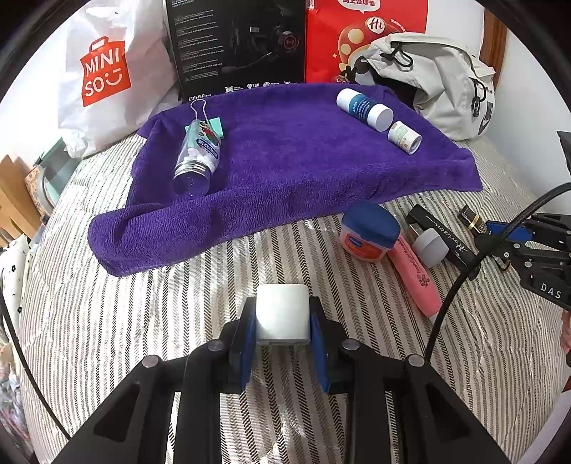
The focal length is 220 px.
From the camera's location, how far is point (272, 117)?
0.801 ft

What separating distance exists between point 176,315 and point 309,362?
0.284 ft

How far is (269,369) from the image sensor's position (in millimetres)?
108

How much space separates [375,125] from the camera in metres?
0.22

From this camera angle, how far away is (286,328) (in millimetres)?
100

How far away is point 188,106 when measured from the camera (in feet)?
0.73

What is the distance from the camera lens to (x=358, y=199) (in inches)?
6.07

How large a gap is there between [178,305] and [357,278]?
0.385 ft

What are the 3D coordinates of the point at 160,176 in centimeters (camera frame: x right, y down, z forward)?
(-11.0, -6.5, 16.9)

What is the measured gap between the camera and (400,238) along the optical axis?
138 millimetres

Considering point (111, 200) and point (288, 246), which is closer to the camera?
point (288, 246)

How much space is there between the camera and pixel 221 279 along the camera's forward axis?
0.14 metres

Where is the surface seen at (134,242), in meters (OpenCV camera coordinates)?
(-0.093, -0.003, 0.115)

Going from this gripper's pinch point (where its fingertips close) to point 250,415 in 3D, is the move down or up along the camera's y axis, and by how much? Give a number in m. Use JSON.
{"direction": "down", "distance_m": 0.056}

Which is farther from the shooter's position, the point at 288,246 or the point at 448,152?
the point at 448,152

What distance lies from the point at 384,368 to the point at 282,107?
0.30 m

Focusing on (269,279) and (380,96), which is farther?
(380,96)

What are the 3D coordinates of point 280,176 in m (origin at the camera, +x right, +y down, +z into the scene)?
(-0.001, -0.061, 0.181)

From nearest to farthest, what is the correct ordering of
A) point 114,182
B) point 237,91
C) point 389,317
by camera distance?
point 389,317
point 114,182
point 237,91

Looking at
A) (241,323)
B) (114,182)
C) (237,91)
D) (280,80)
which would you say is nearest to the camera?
(241,323)

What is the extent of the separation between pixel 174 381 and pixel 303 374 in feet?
0.23

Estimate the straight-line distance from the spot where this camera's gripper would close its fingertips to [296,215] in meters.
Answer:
0.06

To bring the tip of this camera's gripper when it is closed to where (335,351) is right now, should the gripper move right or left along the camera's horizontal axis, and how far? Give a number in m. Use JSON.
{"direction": "right", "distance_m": 0.020}

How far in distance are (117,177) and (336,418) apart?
0.32 meters

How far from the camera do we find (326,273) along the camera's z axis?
0.14 metres

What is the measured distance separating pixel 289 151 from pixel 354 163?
0.210ft

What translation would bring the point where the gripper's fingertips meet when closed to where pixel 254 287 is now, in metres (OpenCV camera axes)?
(-0.017, -0.010, 0.005)
